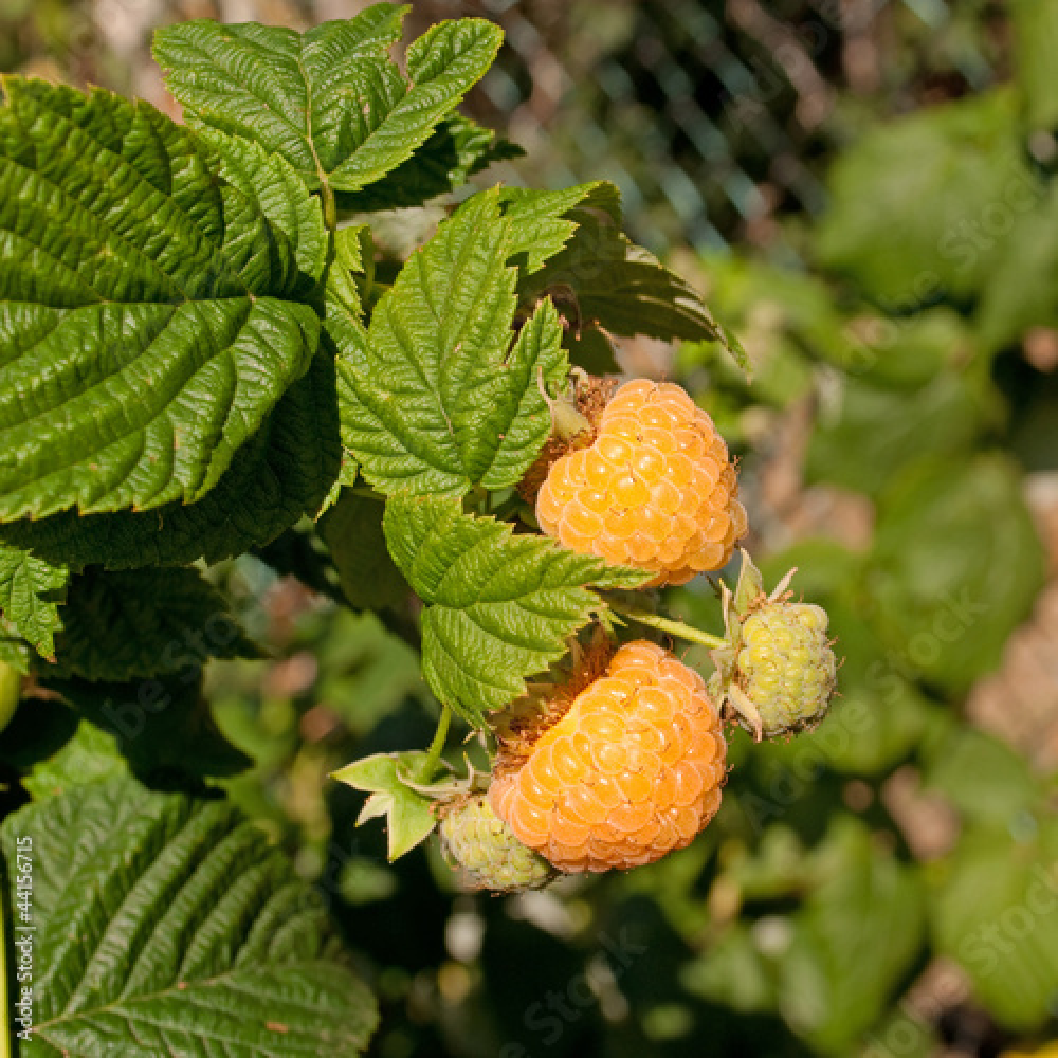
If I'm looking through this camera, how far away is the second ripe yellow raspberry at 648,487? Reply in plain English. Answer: 16.2 cm or so.
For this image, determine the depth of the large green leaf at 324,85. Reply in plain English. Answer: Close to 17.8 cm.
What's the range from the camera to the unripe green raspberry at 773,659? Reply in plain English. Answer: Maybe 16.5 cm.
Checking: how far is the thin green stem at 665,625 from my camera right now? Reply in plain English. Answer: 16.6 cm, roughly.
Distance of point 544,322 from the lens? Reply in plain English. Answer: I'd say 16.2 cm.
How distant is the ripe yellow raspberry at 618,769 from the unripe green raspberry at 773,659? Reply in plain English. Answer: approx 1.8 cm
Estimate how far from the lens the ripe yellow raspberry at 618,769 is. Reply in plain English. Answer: Close to 16.1 cm.
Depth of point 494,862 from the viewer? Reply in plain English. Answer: Approximately 16.9 cm.
